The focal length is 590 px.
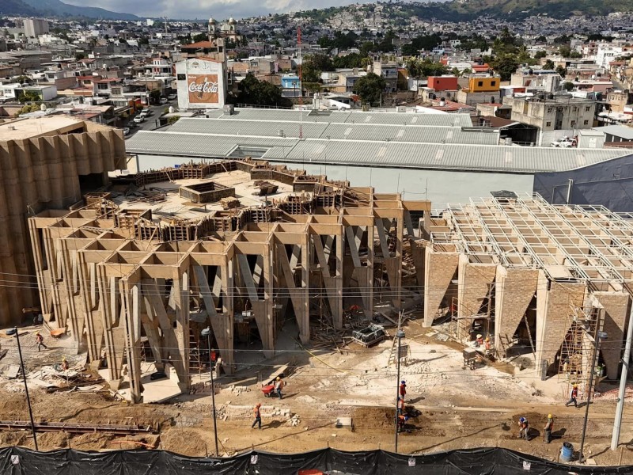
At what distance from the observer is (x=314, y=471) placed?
22.7 m

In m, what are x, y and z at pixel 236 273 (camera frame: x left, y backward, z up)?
(4.50, -33.38, -2.04)

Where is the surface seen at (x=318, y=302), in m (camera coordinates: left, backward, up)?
(-0.13, -38.62, -4.28)

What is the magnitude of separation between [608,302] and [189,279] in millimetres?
21701

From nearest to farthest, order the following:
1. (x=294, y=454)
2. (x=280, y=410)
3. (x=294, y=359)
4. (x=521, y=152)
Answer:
(x=294, y=454)
(x=280, y=410)
(x=294, y=359)
(x=521, y=152)

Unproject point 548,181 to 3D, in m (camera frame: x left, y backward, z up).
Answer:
(-21.01, -53.34, 5.05)

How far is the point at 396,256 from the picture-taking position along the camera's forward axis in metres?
40.5

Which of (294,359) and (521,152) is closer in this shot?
(294,359)

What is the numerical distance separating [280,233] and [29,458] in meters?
17.1

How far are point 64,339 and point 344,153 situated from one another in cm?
3368

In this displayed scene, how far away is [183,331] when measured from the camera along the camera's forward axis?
29891mm

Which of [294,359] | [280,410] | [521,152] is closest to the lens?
[280,410]

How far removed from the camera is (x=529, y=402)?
29.5 meters

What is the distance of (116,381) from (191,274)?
22.1ft

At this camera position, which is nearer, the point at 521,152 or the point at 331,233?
the point at 331,233

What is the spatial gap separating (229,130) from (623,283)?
51014 mm

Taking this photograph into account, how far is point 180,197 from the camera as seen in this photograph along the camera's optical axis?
4356 cm

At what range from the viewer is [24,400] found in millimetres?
29938

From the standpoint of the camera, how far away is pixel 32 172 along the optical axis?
127 feet

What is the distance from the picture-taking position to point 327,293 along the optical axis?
1471 inches

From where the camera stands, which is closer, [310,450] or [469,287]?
[310,450]

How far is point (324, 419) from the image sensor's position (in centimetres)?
2816

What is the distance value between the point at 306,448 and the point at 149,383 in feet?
32.6
